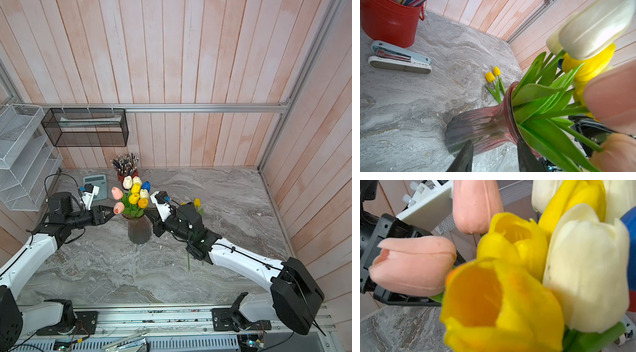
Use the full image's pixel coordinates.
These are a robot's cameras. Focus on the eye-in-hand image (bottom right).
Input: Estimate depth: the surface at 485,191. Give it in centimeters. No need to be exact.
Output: The surface at 485,191 sits about 15 cm away.
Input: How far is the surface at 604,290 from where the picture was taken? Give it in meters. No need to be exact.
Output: About 0.08 m from the camera.
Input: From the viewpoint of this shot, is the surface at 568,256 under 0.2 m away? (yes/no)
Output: yes
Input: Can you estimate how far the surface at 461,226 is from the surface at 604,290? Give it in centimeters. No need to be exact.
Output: approx 11 cm
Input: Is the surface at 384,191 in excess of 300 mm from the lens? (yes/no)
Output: yes
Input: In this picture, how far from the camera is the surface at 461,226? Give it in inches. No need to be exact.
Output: It's roughly 6 in from the lens.
